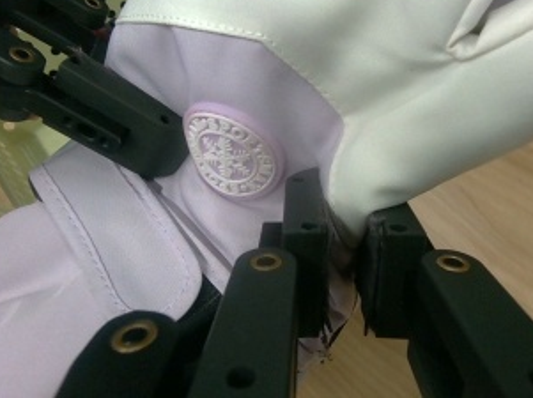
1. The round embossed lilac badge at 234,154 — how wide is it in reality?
About 3 centimeters across.
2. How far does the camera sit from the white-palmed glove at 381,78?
About 8 centimeters from the camera.
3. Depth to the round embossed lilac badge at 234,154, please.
It's 10 centimeters away.
